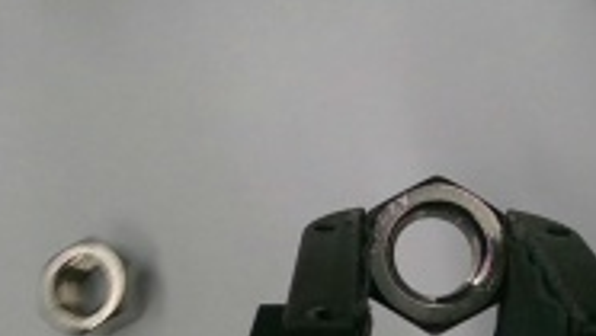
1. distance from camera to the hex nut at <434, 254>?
approximately 16 centimeters
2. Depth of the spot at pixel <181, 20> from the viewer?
approximately 20 centimeters
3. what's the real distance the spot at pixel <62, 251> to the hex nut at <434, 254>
approximately 9 centimeters
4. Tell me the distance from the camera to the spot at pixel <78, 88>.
approximately 20 centimeters
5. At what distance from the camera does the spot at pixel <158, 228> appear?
approximately 18 centimeters
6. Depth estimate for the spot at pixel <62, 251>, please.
approximately 17 centimeters
